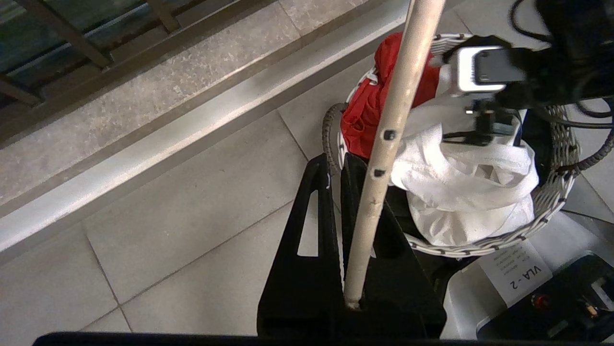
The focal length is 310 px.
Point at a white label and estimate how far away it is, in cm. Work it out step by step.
Location: (513, 271)
Edge pixels: (492, 284), (538, 253)
Size in pixels = sqrt((538 - 492)^2 + (284 - 253)^2) = 55 px
Physical size ≈ 9.9 cm
Depth = focal length * physical size / size in pixels = 310 * 9.9 / 55 = 55.8 cm
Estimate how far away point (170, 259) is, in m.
0.799
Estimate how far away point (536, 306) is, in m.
0.540
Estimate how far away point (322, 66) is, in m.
0.800
